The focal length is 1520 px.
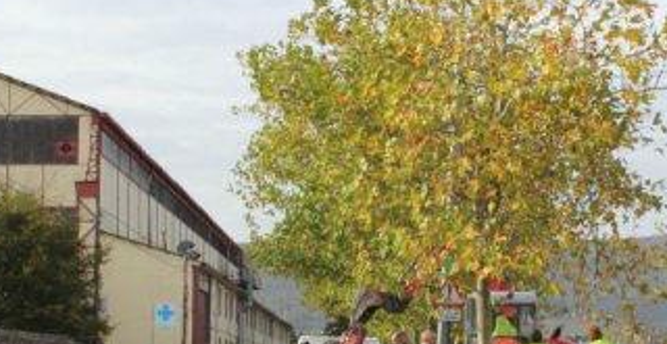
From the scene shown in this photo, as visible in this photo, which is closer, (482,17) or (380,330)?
(482,17)

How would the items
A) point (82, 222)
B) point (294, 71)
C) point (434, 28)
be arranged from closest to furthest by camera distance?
point (434, 28)
point (294, 71)
point (82, 222)

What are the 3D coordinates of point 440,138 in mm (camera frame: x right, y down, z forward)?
(1333, -413, 18866)

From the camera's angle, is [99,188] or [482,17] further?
[99,188]

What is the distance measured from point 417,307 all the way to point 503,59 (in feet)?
66.3

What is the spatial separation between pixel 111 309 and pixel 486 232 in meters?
50.5

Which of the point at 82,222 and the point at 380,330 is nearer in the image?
the point at 380,330

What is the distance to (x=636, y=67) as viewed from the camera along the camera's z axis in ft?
58.4

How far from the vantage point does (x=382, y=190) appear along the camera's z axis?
1981 centimetres

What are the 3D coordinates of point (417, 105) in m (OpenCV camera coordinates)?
(1.02, -0.81, 18.41)

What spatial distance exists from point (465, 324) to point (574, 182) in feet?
28.3

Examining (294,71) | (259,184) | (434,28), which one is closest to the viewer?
(434,28)

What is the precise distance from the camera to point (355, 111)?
2171cm

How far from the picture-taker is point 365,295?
31023 millimetres

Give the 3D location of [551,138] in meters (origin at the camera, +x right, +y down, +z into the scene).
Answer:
(2.68, -0.41, 18.67)

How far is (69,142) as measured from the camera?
63099mm

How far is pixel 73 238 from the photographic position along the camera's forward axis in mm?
51590

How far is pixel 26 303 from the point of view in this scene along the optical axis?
50.1m

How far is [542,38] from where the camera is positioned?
1822 centimetres

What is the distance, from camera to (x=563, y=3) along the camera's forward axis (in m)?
18.6

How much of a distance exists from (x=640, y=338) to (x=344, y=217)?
14.3 feet

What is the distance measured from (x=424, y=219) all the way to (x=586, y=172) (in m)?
2.21

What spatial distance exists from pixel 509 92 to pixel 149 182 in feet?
200
